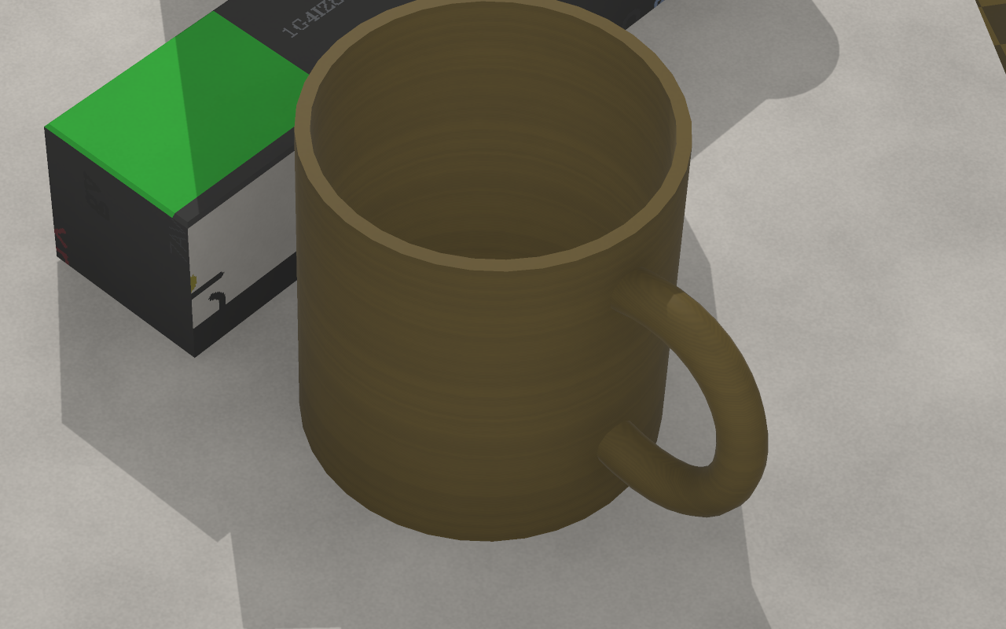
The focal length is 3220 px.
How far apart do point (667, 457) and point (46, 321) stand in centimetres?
14.2

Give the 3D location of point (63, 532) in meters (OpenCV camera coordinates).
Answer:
(-0.089, 0.044, 0.651)

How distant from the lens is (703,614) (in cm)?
64.3

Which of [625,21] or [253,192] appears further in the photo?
[625,21]

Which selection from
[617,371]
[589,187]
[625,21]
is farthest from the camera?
[625,21]

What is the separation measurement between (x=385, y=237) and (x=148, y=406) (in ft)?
0.32

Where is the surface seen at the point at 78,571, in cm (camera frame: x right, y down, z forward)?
(-8.5, 5.2, 64.5)

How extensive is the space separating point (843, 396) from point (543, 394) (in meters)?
0.09

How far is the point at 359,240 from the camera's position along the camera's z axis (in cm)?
60.1

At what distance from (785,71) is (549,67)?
11.1cm

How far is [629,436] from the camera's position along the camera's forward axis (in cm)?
64.2

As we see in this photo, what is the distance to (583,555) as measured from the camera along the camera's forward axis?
0.65 m

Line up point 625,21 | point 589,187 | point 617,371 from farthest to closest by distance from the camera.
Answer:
point 625,21 → point 589,187 → point 617,371

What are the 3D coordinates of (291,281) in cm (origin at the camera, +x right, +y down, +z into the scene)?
(-4.6, -0.7, 69.7)

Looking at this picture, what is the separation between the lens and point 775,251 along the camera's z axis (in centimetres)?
71.1

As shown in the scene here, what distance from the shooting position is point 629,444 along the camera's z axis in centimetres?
64.1

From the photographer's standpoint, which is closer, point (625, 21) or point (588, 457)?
point (588, 457)

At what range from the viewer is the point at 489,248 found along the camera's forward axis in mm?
696

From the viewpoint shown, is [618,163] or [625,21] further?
[625,21]

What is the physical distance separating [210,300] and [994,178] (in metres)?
0.18

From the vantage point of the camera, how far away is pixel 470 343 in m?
0.61

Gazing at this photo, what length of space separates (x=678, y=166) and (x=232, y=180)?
3.99 inches

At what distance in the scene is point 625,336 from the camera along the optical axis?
623 mm
